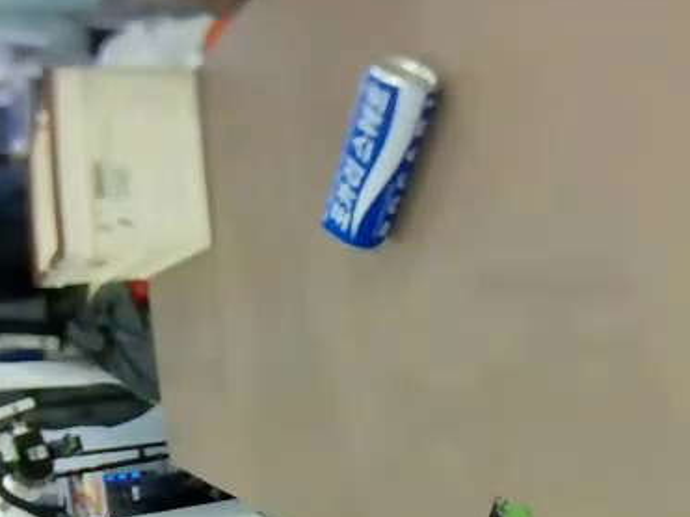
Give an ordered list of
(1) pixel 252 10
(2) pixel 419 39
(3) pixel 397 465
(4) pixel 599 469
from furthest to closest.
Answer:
(1) pixel 252 10 → (3) pixel 397 465 → (2) pixel 419 39 → (4) pixel 599 469

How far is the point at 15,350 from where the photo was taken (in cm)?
164.6

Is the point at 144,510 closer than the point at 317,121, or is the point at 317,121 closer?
the point at 317,121

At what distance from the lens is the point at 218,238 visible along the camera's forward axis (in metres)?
0.88

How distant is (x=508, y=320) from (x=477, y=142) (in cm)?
11.8

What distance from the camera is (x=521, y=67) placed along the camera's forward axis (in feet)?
1.33

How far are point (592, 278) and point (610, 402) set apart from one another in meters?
0.07

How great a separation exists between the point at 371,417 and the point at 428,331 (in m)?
0.12

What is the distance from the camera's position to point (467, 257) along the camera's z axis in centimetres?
46.1

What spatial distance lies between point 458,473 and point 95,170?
0.58 m

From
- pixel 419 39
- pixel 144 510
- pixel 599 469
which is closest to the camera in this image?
pixel 599 469

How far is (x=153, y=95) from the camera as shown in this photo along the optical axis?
2.872 ft

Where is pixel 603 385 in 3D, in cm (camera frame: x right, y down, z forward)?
(14.5, 6.8, 36.1)

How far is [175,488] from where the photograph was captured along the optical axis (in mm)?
2226

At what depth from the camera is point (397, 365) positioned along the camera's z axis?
53.8cm

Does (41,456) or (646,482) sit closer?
(646,482)

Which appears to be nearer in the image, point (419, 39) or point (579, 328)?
point (579, 328)

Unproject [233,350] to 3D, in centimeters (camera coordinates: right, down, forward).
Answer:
(-14.0, 11.6, 85.5)

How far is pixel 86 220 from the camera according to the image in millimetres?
797

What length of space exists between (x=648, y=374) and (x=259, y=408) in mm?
537

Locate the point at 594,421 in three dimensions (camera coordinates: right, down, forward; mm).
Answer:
(143, 90, 368)

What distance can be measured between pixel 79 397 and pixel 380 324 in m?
1.28

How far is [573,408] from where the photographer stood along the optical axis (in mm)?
380
